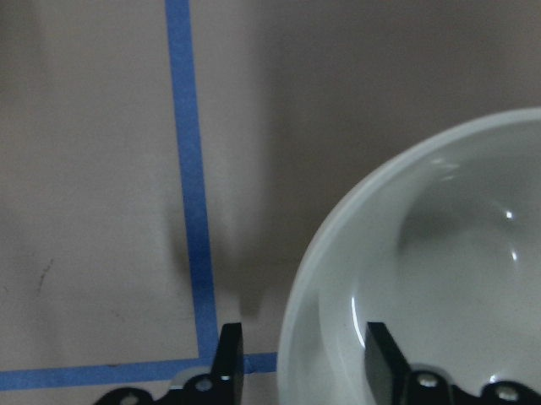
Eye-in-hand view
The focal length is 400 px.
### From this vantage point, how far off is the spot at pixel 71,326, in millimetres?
193 millimetres

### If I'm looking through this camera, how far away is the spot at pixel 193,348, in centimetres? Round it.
20 centimetres

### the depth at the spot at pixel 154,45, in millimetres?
173 millimetres

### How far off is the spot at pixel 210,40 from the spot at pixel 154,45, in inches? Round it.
1 inch

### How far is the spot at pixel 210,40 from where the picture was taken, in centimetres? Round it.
17 centimetres

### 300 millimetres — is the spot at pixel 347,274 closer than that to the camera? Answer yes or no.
Yes

